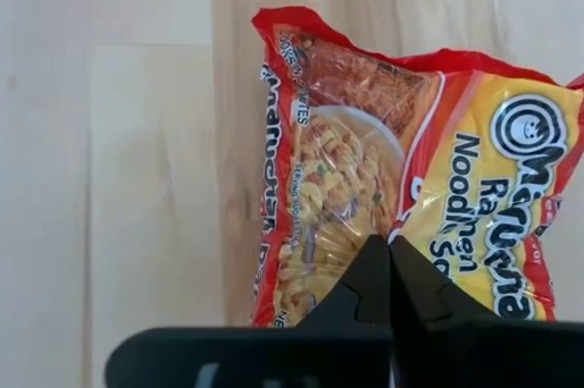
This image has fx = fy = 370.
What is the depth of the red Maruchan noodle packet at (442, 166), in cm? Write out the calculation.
Physical size: about 10.2 cm
Edges: (265, 166), (575, 166)
Size in pixels = 575 - 265 = 310 px
Depth = focal length * physical size / size in pixels = 370 * 10.2 / 310 = 12.2 cm
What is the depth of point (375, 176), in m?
0.115
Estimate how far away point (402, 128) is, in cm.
11.7
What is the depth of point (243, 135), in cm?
13.9
